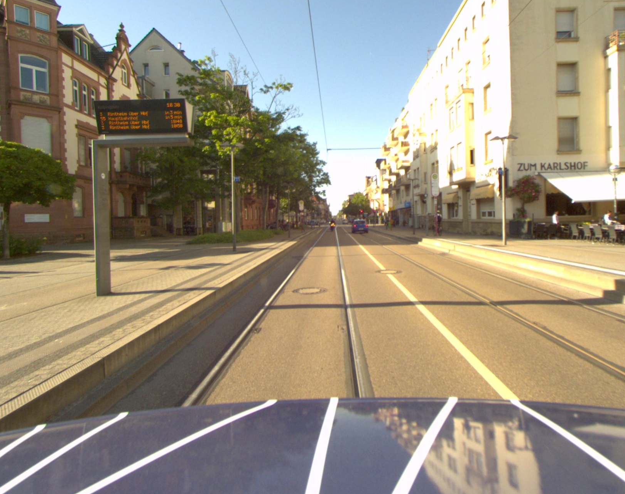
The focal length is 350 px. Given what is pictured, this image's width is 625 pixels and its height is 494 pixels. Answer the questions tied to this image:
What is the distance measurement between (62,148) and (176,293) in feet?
77.5

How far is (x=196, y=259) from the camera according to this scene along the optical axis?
13772 mm

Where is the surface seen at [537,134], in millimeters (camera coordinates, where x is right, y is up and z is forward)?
(13558, 6773, 19809)

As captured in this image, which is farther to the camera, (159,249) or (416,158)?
(416,158)

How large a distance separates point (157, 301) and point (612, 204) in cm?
2492

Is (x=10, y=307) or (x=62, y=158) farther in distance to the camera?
(x=62, y=158)

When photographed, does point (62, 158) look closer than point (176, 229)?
Yes

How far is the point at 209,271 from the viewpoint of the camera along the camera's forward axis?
10205 millimetres

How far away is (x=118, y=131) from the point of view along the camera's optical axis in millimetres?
6239

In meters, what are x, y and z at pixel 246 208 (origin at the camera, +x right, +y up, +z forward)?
(-8.68, 5.23, 47.51)

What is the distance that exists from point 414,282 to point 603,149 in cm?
1964

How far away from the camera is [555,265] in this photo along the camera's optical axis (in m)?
8.66

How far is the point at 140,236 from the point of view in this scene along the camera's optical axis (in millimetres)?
30438

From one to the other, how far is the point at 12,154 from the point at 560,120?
28.4m

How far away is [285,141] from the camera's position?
20.6m

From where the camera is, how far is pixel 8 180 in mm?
14767

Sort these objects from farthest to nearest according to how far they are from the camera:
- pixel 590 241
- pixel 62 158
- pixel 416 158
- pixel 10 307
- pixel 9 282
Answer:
pixel 416 158, pixel 62 158, pixel 590 241, pixel 9 282, pixel 10 307

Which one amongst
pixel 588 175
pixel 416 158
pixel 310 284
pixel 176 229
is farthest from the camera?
pixel 416 158

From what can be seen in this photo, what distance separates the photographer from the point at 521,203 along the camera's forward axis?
2021 cm

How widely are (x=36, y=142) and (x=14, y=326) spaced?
22920mm

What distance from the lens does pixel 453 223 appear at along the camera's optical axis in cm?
3129

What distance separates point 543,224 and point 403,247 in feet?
26.6

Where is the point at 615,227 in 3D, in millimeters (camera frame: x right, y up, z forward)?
(15114, 993, 16450)
